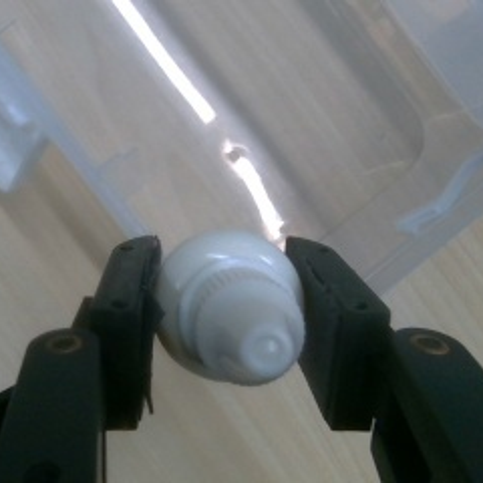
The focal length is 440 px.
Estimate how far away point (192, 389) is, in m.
0.26
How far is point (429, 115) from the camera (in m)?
0.27
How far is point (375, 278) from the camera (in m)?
0.27
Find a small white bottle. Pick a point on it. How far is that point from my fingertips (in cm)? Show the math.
Where the fingertips would meet: pixel (213, 266), depth ≈ 11.2 cm
Small white bottle: pixel (228, 290), depth ≈ 7.7 cm
Forward = object depth - fingertip depth = 7.7 - 11.2 = -3.5 cm
Right of the fingertips ≈ 0.0 cm
Down from the fingertips ≈ 0.2 cm
Distance = √(forward² + right² + down²) = √((-3.5)² + 0.0² + 0.2²) = 3.5 cm
